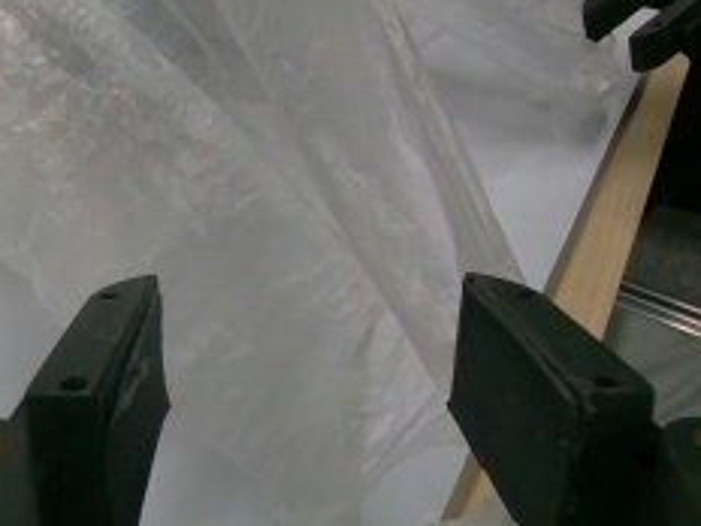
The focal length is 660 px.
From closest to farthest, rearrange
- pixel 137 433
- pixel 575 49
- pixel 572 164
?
pixel 137 433
pixel 572 164
pixel 575 49

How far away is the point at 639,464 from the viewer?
75 millimetres

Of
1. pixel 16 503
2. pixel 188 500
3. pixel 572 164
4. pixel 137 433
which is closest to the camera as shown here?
pixel 16 503

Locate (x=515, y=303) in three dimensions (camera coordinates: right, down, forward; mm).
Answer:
(22, 6, 95)

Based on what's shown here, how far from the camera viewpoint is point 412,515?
0.180m

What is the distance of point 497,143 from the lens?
34.6cm

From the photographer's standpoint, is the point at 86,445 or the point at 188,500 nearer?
the point at 86,445

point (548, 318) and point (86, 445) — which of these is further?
point (548, 318)

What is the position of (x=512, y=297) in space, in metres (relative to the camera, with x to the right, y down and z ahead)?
(0.022, 0.005, 0.097)

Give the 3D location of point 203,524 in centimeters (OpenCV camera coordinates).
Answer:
(-3.7, 6.7, 16.3)

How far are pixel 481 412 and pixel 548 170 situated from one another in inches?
10.16

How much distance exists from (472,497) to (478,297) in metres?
0.114

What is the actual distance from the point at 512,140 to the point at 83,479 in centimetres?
31.5

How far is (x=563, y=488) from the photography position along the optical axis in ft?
0.245

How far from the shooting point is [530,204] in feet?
1.009

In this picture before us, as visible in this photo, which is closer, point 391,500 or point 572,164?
point 391,500

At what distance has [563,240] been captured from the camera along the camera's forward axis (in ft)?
0.951

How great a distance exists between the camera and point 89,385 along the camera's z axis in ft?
0.225

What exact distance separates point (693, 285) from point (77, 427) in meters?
1.573

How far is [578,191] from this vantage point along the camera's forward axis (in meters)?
0.322

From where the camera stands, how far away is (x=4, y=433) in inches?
2.54

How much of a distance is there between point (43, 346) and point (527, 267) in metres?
0.183
